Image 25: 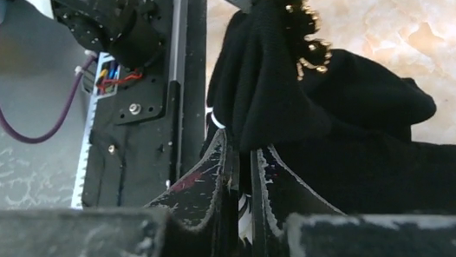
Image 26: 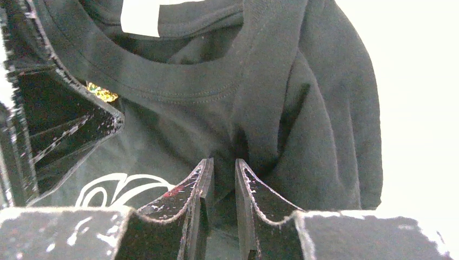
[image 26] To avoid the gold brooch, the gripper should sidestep right.
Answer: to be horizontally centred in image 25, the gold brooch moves left.
